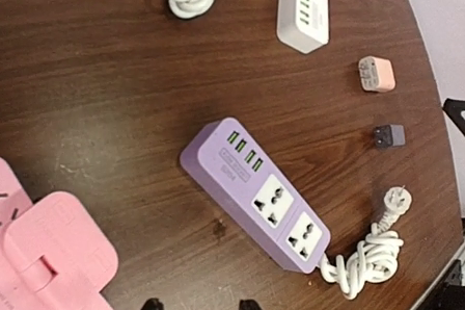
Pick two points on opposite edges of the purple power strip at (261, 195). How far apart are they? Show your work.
Physical size ≈ 5.5 cm
Edge pixels: (236, 220), (283, 175)
Size in pixels = √((283 − 236)² + (220 − 175)²) = 65 px
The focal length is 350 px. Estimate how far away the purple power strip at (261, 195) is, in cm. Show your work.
Depth = focal length × physical size / size in pixels = 350 × 5.5 / 65 = 29.6 cm
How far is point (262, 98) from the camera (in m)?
0.331
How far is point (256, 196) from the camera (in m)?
0.274
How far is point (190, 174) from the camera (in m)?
0.280
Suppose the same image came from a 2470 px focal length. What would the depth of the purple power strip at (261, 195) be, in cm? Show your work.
Depth = focal length × physical size / size in pixels = 2470 × 5.5 / 65 = 209.0 cm
